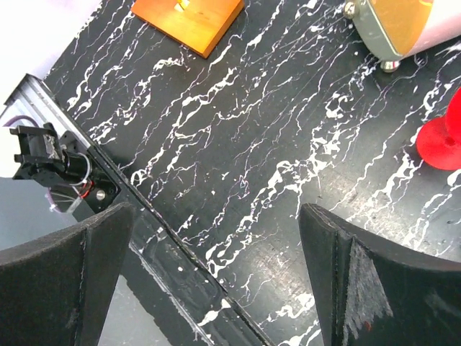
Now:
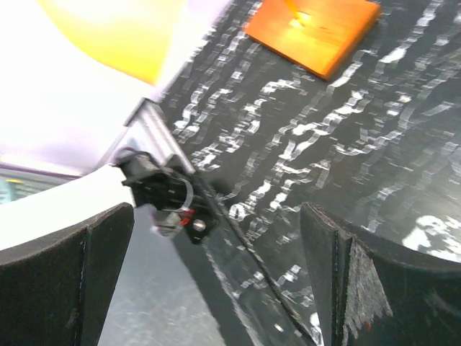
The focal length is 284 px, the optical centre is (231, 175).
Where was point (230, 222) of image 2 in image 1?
[130, 188]
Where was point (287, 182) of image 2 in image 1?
[179, 146]
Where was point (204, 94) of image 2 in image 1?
[93, 70]
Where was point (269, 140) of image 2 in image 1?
[161, 111]
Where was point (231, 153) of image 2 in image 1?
[126, 125]
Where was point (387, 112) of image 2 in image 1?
[251, 84]
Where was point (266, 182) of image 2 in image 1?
[162, 148]
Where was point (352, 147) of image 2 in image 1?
[229, 113]
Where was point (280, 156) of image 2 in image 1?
[173, 125]
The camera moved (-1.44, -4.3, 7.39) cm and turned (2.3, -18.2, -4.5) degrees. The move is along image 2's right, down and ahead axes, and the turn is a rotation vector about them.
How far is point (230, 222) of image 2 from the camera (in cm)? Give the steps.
Same point in image 1: (130, 188)
Lens distortion: small
With the camera's turn undone = (130, 188) rotated by (-2.3, 18.2, 4.5) degrees = (223, 194)
Disparity in y = 194 - 222 = -28 px
Pixels from centre = 194 - 175 = 19 px
Depth = (focal length × move down - pixels from centre × move ahead) / disparity = (284 × (-4.3) - 19 × 7.39) / (-28) = (-1221.2 - 140.41) / (-28) = -1361.61 / (-28) = 48.6 cm
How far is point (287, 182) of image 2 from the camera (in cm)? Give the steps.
Same point in image 1: (179, 146)
Lens distortion: small
With the camera's turn undone = (179, 146) rotated by (-2.3, 18.2, 4.5) degrees = (272, 157)
Disparity in y = 157 - 182 = -25 px
Pixels from centre = 157 - 175 = -18 px
Depth = (focal length × move down - pixels from centre × move ahead) / disparity = (284 × (-4.3) - (-18) × 7.39) / (-25) = (-1221.2 - (-133.02)) / (-25) = -1088.18 / (-25) = 43.5 cm
